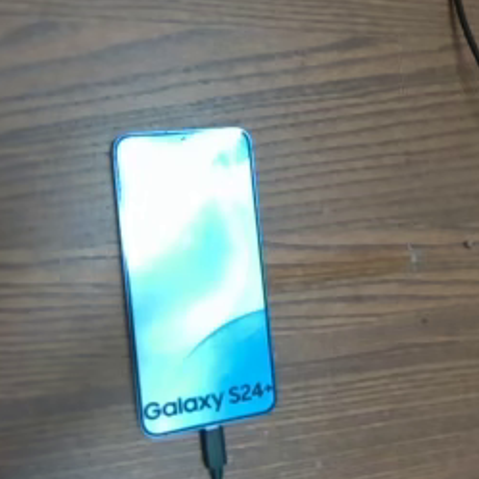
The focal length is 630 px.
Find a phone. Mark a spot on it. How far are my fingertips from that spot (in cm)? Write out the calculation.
Where the fingertips would meet: pixel (270, 418), depth ~ 9.5 cm
Phone: pixel (183, 170), depth ~ 33.7 cm
Ahead = object depth - fingertip depth = 33.7 - 9.5 = 24.2 cm
Right of the fingertips ~ -4.9 cm
Down from the fingertips ~ -4.8 cm
Total distance = sqrt(ahead**2 + right**2 + down**2) = sqrt(24.2**2 + (-4.9)**2 + (-4.8)**2) = 25.2 cm
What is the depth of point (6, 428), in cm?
30.6
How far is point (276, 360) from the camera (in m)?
0.356
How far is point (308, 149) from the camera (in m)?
0.372
